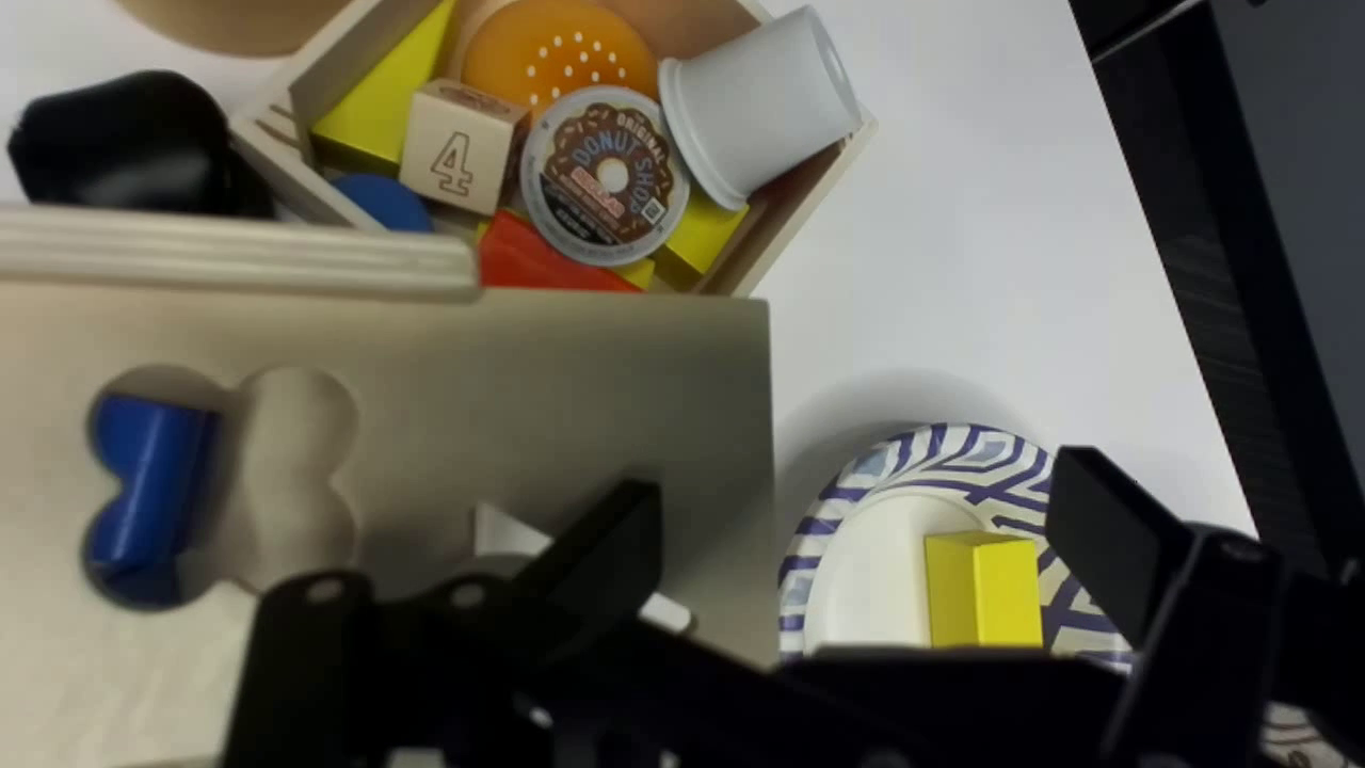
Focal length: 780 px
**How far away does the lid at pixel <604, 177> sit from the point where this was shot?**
It's roughly 22.0 cm from the lens.

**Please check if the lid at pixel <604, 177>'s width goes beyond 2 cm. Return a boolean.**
True

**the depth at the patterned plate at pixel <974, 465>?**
Its depth is about 29.6 cm.

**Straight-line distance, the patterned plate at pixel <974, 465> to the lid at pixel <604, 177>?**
Approximately 17.6 cm.

